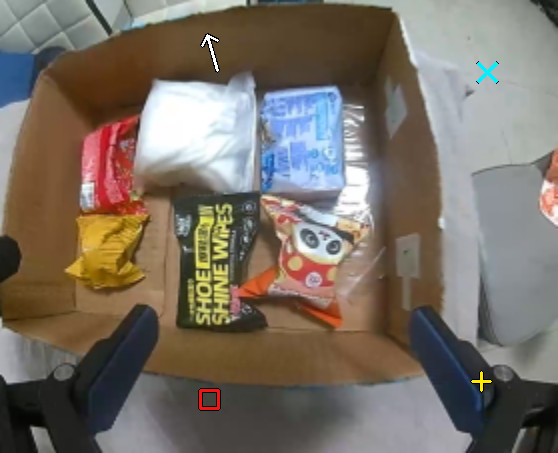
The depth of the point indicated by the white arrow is 21.3 cm.
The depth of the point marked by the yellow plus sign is 6.1 cm.
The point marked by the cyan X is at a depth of 104.4 cm.
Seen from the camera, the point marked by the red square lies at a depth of 24.7 cm.
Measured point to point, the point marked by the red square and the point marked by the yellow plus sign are 25.1 cm apart.
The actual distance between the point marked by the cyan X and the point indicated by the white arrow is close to 144.5 cm.
